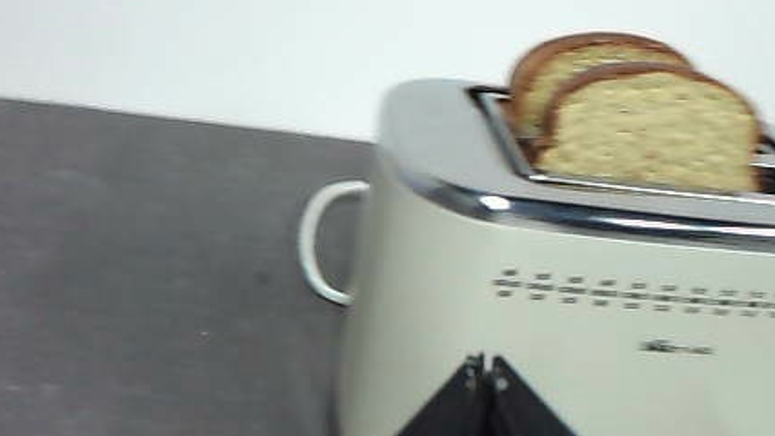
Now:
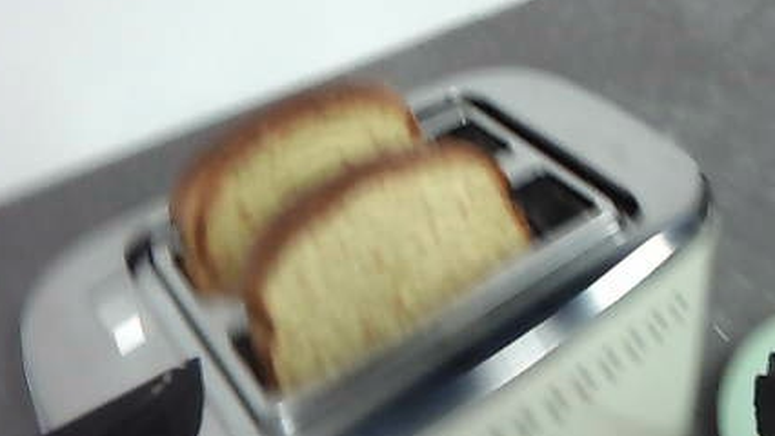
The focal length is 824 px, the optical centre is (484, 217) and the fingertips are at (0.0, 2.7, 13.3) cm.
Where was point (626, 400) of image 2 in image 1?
out of view
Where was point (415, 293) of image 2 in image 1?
[654, 171]
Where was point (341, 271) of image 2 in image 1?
[614, 120]
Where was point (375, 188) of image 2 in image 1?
[665, 82]
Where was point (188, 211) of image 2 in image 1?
[522, 70]
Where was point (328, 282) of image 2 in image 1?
[602, 124]
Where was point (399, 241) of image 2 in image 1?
[663, 128]
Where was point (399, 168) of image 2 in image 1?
[687, 78]
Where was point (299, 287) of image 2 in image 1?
[582, 116]
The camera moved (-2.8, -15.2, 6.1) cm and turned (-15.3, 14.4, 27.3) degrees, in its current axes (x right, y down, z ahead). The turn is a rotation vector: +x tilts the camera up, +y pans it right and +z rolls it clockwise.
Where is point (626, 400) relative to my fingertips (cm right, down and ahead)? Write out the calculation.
In image 1: out of view, so can't triangulate
Estimated depth ≈ 32.9 cm
Right of the camera = (x - centre x) × depth / focal length = (626 - 484) × 32.9 / 824 = 5.7 cm
Down from the camera = (y - centre y) × depth / focal length = (400 - 217) × 32.9 / 824 = 7.3 cm
Offset = (right, down, depth) - fingertips = (5.7, 7.3, 32.9) - (0.0, 2.7, 13.3) = (5.7, 4.6, 19.6) cm
Would closing now pinch that exact spot? no
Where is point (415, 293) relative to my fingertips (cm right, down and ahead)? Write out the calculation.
In image 1: (654, 171)
Lens distortion: small
Without the rotation = (654, 171) rotated by (15.3, -14.4, -27.3) degrees = (359, -77)
Parallax in y = -77 - 293 = -370 px
Pixels from centre = -77 - 217 = -294 px
Depth = (focal length × move down - pixels from centre × move ahead) / parallax = (824 × (-15.2) - (-294) × 6.1) / (-370) = (-12524.8 - (-1793.4)) / (-370) = -10731.4 / (-370) = 29.0 cm
Right of the camera = (x - centre x) × depth / focal length = (415 - 484) × 29.0 / 824 = -2.4 cm
Down from the camera = (y - centre y) × depth / focal length = (293 - 217) × 29.0 / 824 = 2.7 cm
Offset = (right, down, depth) - fingertips = (-2.4, 2.7, 29.0) - (0.0, 2.7, 13.3) = (-2.4, 0.0, 15.7) cm
Would closing now pinch that exact spot? no
